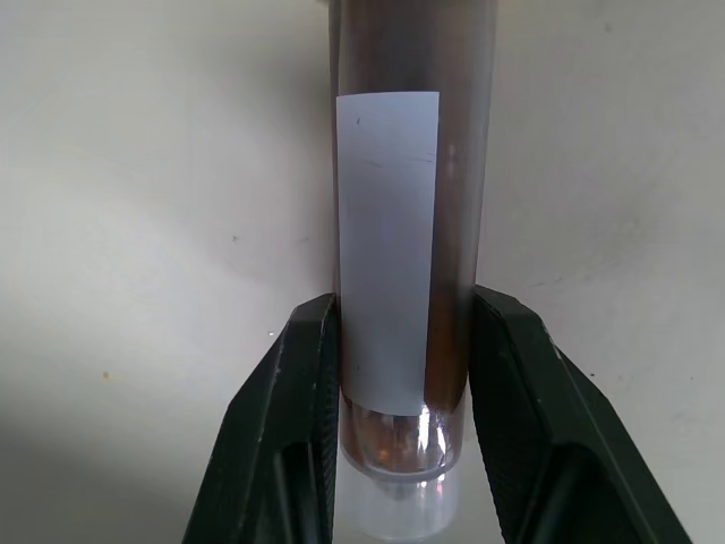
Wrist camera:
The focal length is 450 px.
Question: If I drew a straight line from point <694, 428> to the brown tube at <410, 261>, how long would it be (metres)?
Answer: ~0.102 m

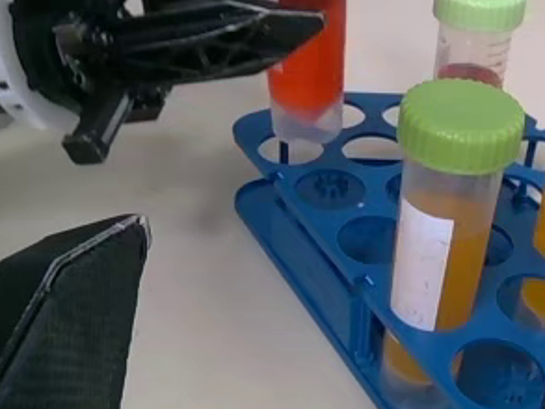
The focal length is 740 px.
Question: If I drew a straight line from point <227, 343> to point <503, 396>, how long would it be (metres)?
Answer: ~0.108 m

